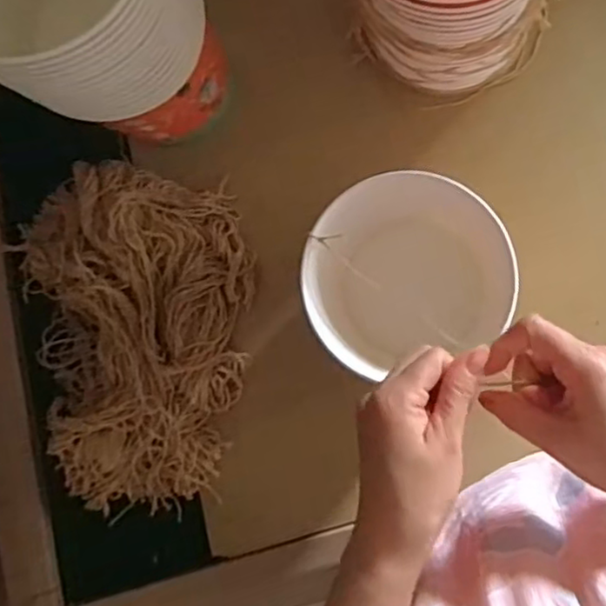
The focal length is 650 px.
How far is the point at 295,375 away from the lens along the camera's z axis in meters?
0.655

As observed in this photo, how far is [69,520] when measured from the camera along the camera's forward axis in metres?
0.680

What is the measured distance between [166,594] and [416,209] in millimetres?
417

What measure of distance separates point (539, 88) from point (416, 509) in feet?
1.406

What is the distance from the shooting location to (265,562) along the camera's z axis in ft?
2.165

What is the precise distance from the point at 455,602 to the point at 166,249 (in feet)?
1.291

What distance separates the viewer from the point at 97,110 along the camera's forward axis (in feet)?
1.708

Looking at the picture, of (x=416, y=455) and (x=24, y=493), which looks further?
(x=24, y=493)

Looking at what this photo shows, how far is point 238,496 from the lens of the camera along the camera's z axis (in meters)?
0.651

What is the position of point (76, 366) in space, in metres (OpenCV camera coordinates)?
(-0.203, 0.052, 0.676)

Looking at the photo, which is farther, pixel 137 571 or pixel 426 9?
pixel 137 571

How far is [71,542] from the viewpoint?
0.679 m

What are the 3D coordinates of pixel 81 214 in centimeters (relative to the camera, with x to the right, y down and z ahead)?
(-19.6, -8.7, 63.7)

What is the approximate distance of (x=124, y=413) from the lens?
620 millimetres

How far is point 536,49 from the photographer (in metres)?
0.588

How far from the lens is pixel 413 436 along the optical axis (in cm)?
34.8

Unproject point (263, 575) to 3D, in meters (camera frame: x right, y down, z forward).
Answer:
(-0.027, 0.245, 0.661)

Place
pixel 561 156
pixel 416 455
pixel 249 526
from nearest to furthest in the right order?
pixel 416 455, pixel 561 156, pixel 249 526

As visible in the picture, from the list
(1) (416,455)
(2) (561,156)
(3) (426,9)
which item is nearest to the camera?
(1) (416,455)

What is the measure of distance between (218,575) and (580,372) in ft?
1.457

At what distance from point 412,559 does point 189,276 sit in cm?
36.1

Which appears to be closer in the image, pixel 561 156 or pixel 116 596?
pixel 561 156

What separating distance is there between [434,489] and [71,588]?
0.448 meters
